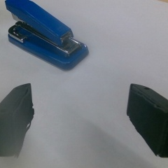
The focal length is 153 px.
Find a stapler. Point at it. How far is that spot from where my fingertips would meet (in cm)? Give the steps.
Where the fingertips would meet: pixel (78, 92), depth ≈ 11.2 cm
Stapler: pixel (45, 33), depth ≈ 19.3 cm
Forward = object depth − fingertip depth = 19.3 − 11.2 = 8.1 cm
Right of the fingertips ≈ -3.5 cm
Down from the fingertips ≈ -7.1 cm
Distance = √(forward² + right² + down²) = √(8.1² + (-3.5)² + (-7.1)²) = 11.3 cm
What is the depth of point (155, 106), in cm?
7.3
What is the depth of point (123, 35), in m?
0.233
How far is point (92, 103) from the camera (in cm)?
16.2
